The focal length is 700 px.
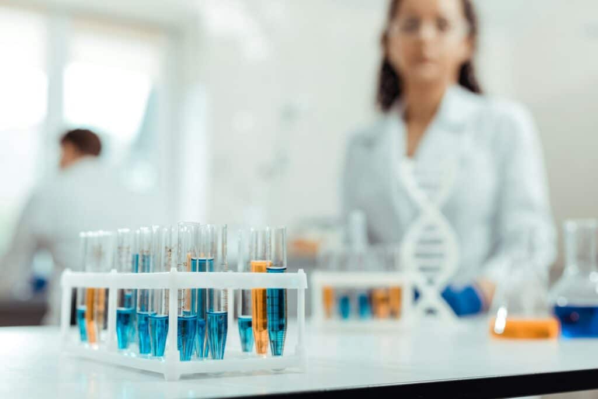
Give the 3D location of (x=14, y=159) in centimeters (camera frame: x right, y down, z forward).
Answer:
(-150, -21, 367)

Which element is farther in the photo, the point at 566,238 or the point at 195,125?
the point at 195,125

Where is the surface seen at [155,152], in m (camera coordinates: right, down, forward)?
(-0.84, -0.28, 4.07)

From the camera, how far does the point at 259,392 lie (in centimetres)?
48

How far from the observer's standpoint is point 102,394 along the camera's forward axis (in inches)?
20.3

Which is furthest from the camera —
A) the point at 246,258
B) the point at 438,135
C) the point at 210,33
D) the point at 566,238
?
the point at 210,33

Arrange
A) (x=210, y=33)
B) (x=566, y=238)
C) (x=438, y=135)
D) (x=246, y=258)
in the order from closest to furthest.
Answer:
(x=246, y=258) → (x=566, y=238) → (x=438, y=135) → (x=210, y=33)

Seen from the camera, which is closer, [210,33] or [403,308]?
[403,308]

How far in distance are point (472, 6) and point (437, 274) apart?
1.27 m

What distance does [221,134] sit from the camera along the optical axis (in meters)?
3.75

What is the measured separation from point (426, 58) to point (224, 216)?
1773mm

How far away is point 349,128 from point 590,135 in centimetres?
136

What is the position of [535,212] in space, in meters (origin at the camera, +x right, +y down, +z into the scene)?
(0.74, 0.04, 2.20)

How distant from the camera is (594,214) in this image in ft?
12.6

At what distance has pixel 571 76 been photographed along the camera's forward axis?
399 centimetres

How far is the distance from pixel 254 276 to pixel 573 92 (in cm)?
377

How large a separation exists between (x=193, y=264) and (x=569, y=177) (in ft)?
12.3

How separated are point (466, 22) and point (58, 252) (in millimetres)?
1699

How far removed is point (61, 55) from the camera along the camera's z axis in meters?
3.84

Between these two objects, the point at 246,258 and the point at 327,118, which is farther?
the point at 327,118

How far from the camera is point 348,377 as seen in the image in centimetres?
59

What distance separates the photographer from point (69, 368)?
0.68 metres

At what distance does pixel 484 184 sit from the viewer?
2.36 meters
